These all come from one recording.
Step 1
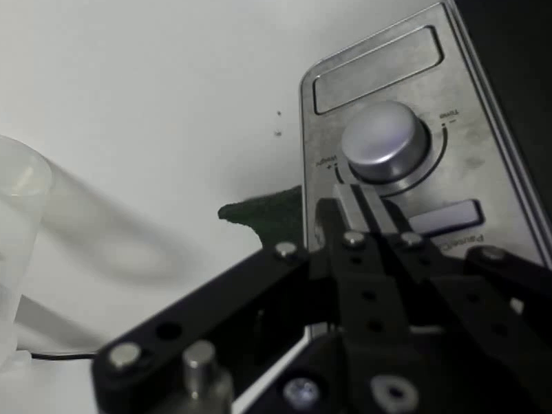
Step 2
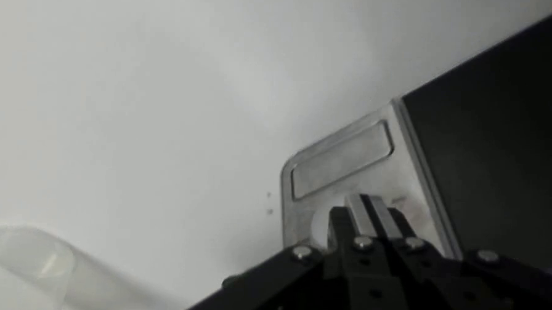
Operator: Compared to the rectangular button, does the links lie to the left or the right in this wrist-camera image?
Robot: left
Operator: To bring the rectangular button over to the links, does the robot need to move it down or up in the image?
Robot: down
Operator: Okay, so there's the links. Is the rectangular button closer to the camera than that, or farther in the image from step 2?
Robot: farther
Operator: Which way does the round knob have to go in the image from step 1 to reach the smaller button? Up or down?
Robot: down
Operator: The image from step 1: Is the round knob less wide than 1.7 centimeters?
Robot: no
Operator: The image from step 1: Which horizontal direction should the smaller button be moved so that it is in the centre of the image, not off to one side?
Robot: left
